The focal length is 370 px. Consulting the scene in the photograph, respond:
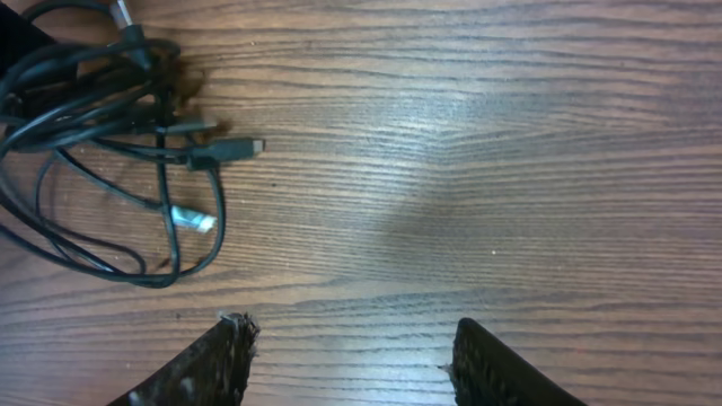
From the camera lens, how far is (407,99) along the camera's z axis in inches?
8.33

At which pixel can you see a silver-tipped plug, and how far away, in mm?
(240, 147), 231 mm

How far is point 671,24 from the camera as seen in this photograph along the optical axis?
182mm

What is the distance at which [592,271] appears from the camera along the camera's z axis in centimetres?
20.2

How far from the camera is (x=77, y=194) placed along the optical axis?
0.870 feet

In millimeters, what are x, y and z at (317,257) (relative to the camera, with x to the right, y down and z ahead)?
(-26, 36, 234)

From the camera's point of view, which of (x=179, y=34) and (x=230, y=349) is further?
(x=179, y=34)

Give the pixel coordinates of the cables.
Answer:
(102,124)

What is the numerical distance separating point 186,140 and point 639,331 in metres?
0.294

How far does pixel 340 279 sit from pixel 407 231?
0.053 metres

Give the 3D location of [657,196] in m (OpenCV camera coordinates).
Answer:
(0.158, -0.002, 0.192)

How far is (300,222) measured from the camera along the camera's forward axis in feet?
0.766

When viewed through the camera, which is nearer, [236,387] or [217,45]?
[236,387]

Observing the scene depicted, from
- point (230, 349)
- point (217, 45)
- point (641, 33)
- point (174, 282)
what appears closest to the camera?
point (230, 349)

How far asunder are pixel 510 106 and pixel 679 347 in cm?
16.1

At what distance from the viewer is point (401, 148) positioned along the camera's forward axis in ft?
0.708

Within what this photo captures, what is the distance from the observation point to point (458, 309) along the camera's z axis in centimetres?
22.0

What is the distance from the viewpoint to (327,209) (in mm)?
229

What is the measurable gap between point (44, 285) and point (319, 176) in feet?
0.787
